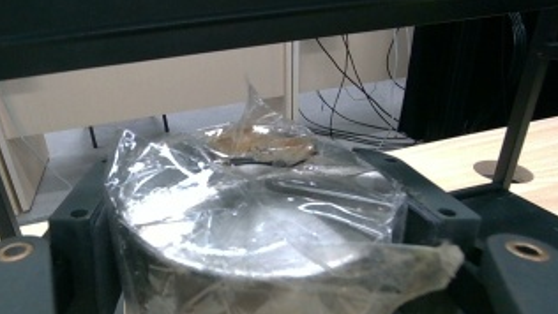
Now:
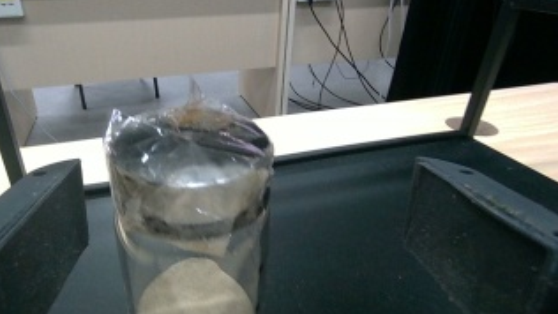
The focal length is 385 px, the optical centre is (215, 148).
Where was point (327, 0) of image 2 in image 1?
hidden
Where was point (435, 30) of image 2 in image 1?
[443, 51]
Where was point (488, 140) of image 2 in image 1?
[524, 189]
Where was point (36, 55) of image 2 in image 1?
[45, 101]
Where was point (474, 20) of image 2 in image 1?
[482, 38]
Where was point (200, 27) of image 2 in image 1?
[206, 62]
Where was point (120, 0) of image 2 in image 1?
hidden
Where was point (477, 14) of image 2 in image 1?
[485, 33]
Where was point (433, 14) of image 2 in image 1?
[440, 36]
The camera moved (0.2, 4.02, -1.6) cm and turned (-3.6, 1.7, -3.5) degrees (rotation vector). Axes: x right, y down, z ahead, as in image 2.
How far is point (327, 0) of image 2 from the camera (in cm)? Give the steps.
In image 1: hidden, so can't triangulate
Estimated depth ≈ 154.0 cm
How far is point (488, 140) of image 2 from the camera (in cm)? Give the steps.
In image 1: (524, 189)
Lens distortion: small
With the camera's turn undone = (524, 189) rotated by (3.6, -1.7, 3.5) degrees = (502, 182)
Disparity in y = 182 - 140 = 42 px
Pixels from centre = 182 - 148 = 34 px
Depth = (focal length × move down - pixels from centre × move ahead) / disparity = (385 × 4.02 - 34 × (-1.6)) / 42 = (1547.7 - (-54.4)) / 42 = 1602.1 / 42 = 38.1 cm
